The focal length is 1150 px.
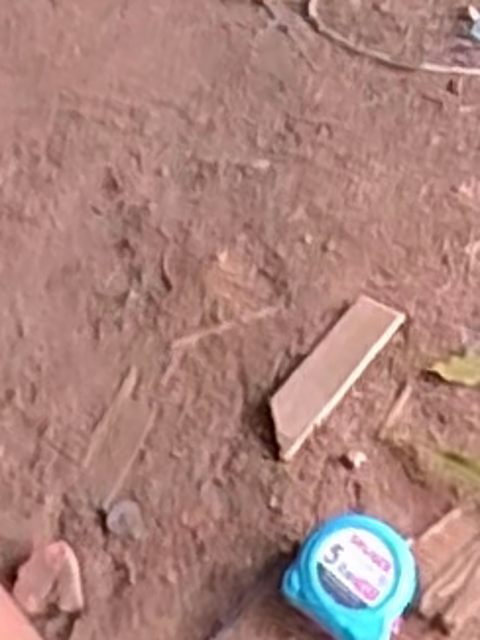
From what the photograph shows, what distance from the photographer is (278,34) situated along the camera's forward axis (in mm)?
1075

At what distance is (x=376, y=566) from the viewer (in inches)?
25.59

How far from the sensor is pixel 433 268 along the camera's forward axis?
2.752 ft

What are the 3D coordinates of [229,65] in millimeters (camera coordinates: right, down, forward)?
(-11, -233, 1047)

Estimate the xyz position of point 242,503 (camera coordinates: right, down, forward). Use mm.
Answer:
(2, 110, 725)

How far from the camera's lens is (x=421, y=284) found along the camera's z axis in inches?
32.54

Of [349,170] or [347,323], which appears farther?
[349,170]

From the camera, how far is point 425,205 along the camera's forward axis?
0.893 m

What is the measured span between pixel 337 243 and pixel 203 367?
5.70 inches

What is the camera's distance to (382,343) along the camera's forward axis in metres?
0.792

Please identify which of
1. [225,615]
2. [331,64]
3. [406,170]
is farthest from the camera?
[331,64]

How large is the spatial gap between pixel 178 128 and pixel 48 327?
0.231 metres

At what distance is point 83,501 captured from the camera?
2.477 feet

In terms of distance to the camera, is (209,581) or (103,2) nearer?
(209,581)

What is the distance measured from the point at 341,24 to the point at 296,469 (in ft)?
1.683

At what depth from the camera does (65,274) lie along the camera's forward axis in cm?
88.7

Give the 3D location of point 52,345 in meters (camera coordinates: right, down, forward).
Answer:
(-0.134, 0.017, 0.846)

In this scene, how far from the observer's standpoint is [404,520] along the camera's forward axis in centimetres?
70.5

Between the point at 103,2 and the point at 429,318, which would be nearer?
the point at 429,318

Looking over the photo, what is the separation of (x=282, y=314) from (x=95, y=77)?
36.7cm

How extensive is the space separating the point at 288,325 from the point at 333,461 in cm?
11.6

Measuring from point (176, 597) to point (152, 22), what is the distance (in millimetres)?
622

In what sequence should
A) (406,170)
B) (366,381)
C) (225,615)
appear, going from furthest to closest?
(406,170) > (366,381) > (225,615)
